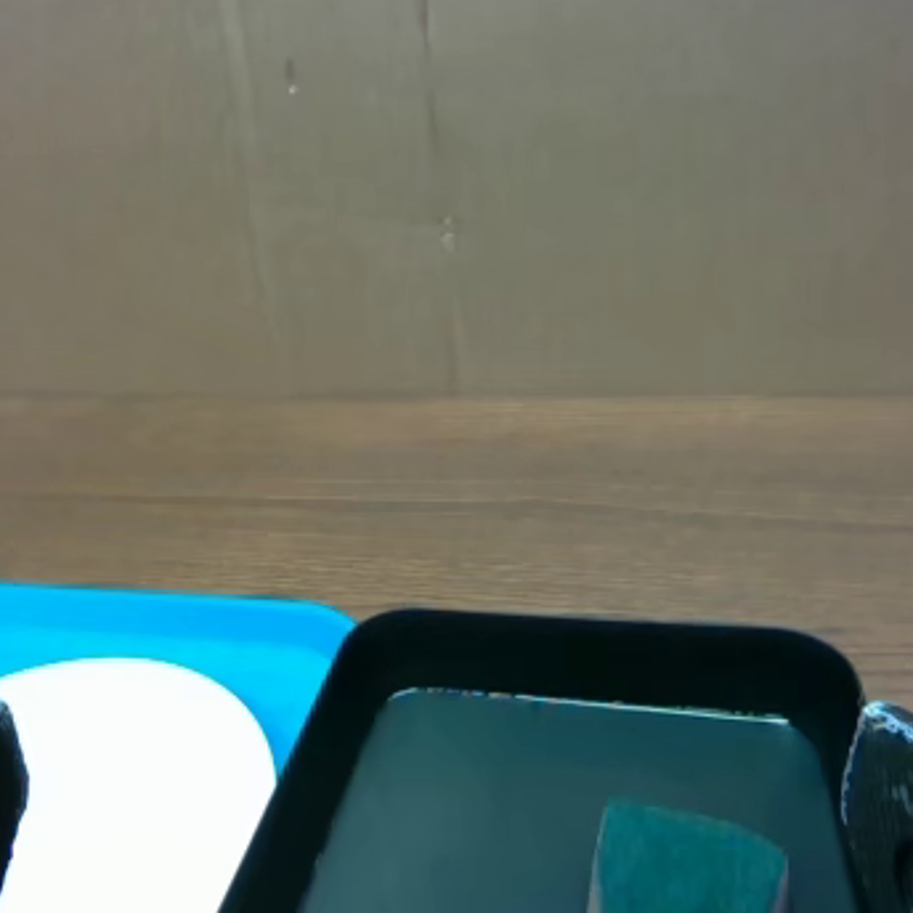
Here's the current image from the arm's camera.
If I tell the robot to shift its gripper rightward in the camera frame, will that help it reach the sponge? yes
Which of the gripper's sides, left or right, faces the sponge from the wrist camera's view? right
